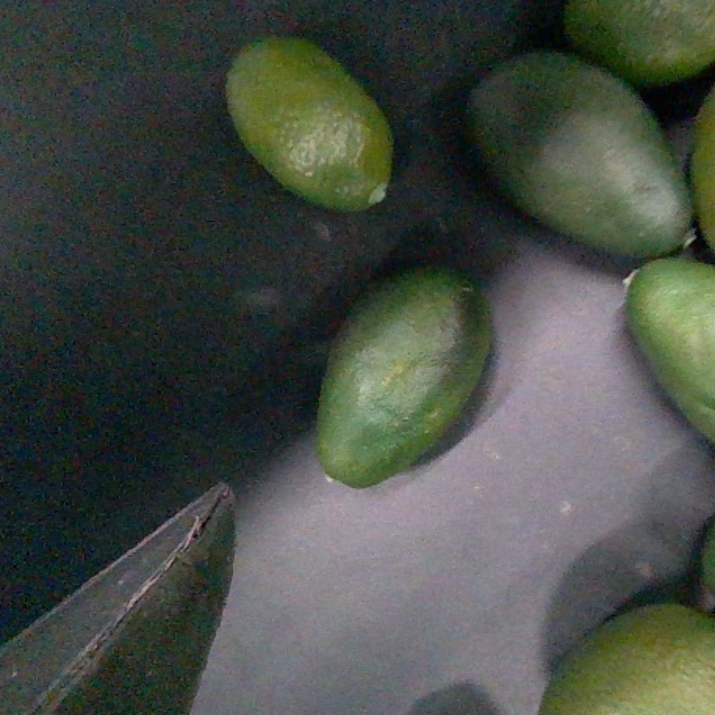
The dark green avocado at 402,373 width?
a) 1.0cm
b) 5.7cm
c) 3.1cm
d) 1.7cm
b
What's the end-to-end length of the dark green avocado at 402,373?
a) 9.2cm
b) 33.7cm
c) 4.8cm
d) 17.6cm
a
